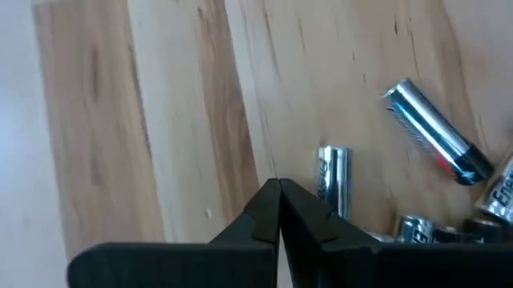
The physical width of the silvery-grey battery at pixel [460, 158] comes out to 1.3 centimetres.
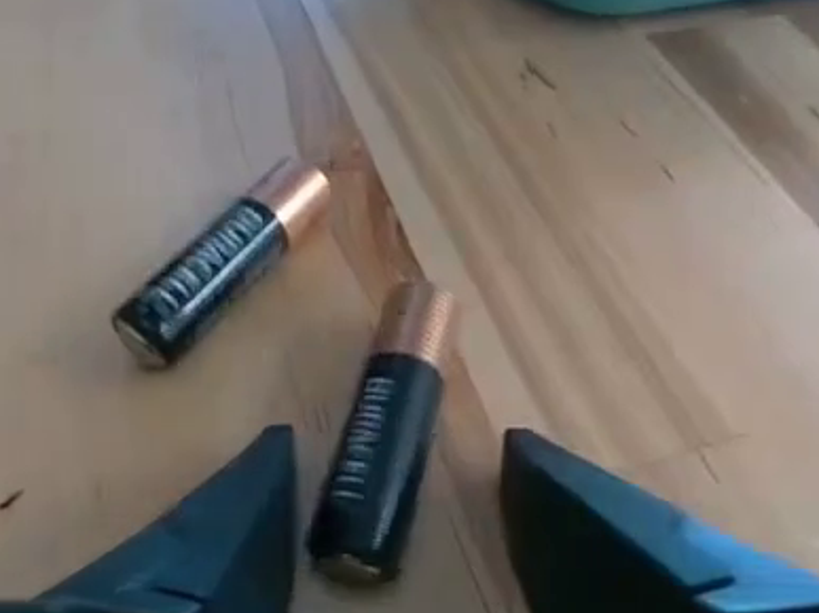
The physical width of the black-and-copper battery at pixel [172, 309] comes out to 1.2 centimetres.
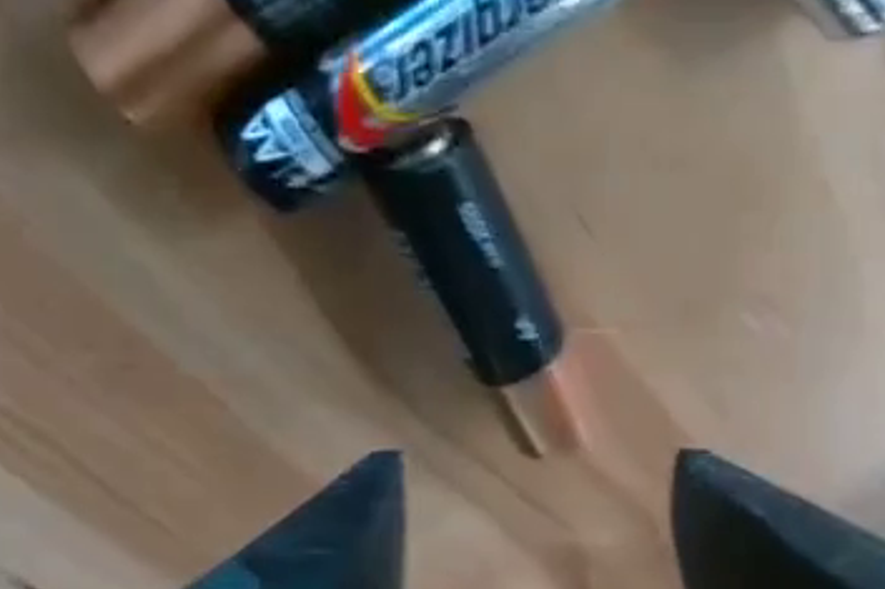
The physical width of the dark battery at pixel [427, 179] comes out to 1.4 centimetres.
